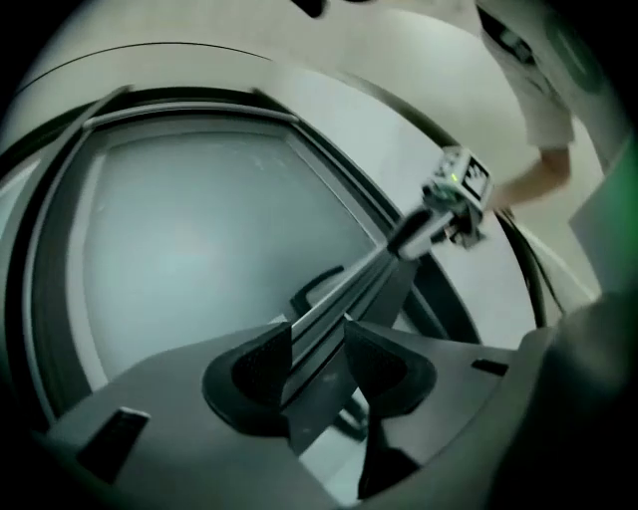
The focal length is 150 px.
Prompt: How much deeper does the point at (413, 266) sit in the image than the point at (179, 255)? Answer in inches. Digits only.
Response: 7.0

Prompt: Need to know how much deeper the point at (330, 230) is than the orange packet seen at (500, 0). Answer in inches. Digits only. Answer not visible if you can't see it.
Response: not visible

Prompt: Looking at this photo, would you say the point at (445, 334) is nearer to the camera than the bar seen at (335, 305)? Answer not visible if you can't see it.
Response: nope

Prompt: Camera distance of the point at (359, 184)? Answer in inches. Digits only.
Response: 19.4

